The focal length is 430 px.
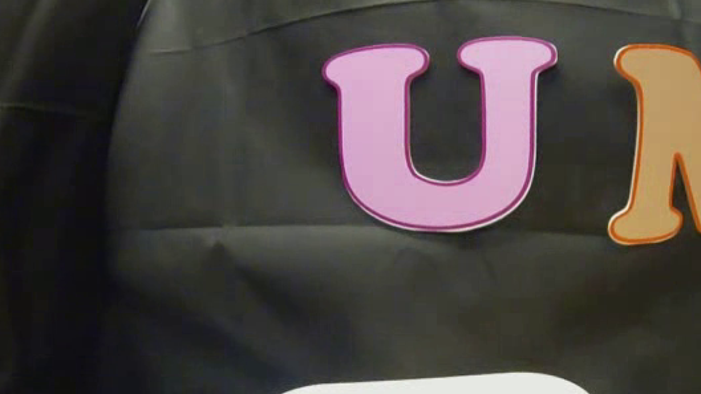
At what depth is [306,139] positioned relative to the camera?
62.7 centimetres

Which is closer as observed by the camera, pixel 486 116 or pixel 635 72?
pixel 635 72

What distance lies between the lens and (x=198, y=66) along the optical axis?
0.69m

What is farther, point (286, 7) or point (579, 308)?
point (286, 7)

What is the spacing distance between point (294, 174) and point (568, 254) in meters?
0.41

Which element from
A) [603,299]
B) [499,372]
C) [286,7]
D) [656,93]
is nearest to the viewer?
[656,93]

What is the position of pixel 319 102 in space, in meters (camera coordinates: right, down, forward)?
(-0.052, -0.160, 0.617)

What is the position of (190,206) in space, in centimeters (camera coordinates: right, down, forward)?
(-27.0, 0.5, 67.5)

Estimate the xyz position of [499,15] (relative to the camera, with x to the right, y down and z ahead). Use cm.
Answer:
(18.0, -29.5, 50.6)

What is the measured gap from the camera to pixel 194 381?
679mm

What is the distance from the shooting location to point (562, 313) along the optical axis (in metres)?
0.51

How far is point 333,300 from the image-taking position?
0.62 meters

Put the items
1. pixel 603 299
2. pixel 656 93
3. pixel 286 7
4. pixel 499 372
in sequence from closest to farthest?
pixel 656 93, pixel 603 299, pixel 499 372, pixel 286 7

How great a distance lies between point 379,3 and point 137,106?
0.46 metres

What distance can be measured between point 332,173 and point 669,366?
619 millimetres

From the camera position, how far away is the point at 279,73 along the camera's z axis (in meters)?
0.64

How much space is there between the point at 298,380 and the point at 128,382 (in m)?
0.34

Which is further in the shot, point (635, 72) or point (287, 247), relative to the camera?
point (287, 247)

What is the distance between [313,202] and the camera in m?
0.62

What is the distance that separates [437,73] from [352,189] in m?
0.22

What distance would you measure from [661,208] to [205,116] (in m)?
0.71

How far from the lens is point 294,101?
632 millimetres

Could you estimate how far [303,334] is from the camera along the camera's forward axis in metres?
0.64
